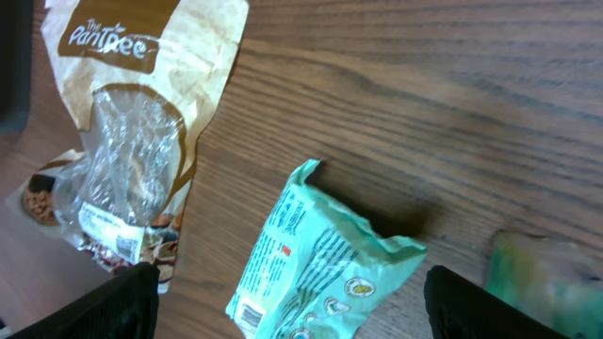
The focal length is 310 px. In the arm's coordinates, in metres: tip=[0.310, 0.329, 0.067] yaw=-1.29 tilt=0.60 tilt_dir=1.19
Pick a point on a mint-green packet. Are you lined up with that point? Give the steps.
Mint-green packet: pixel (325, 268)
Spot straight below the gripper: (342, 245)
Gap right in the picture ≈ -0.008 m
Gap up in the picture ≈ -0.012 m
Picture right, in the arm's axes = (cos(yaw), sin(yaw)) = (cos(-1.29), sin(-1.29)) = (0.277, -0.961)
Picture up, in the arm's axes = (-sin(yaw), cos(yaw)) = (0.961, 0.277)
Move = gap right × picture right + gap up × picture up = -0.008 × (0.277, -0.961) + (-0.012) × (0.961, 0.277) = (-0.014, 0.004) m
Goal = tip + move = (0.310, 0.329) + (-0.014, 0.004) = (0.296, 0.333) m
Distance to move = √((-0.014)² + 0.004²) = 0.015 m
Lined up (within 0.02 m)? 0.015 < 0.02, so yes
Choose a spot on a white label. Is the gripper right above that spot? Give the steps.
White label: pixel (105, 227)
Spot straight below the gripper: (342, 245)
Gap right in the picture ≈ -0.176 m
Gap up in the picture ≈ -0.017 m, after correcting for the viewing angle (in raw pixels, the point is above the landing spot)
Picture right, in the arm's axes = (cos(yaw), sin(yaw)) = (cos(-1.29), sin(-1.29)) = (0.277, -0.961)
Picture up, in the arm's axes = (-sin(yaw), cos(yaw)) = (0.961, 0.277)
Move = gap right × picture right + gap up × picture up = -0.176 × (0.277, -0.961) + (-0.017) × (0.961, 0.277) = (-0.065, 0.164) m
Goal = tip + move = (0.310, 0.329) + (-0.065, 0.164) = (0.245, 0.493) m
Distance to move = √((-0.065)² + 0.164²) = 0.176 m
Lined up (within 0.02 m)? 0.176 ≥ 0.02, so no
